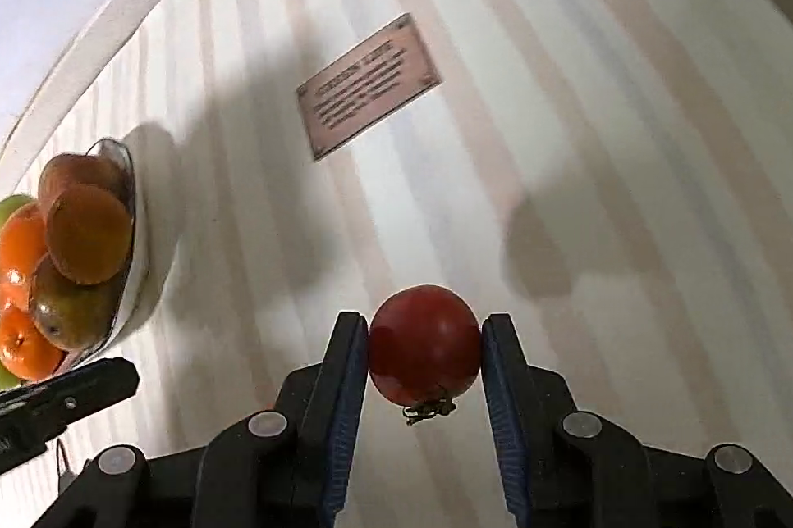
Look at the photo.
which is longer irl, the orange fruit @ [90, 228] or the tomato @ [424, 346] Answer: the orange fruit
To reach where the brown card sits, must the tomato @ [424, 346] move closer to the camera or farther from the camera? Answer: farther
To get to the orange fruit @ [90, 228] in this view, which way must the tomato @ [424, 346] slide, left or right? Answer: left
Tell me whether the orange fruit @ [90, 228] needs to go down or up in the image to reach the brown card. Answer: up
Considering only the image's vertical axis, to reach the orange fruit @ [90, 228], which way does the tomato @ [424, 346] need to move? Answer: up
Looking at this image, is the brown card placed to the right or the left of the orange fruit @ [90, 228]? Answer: right
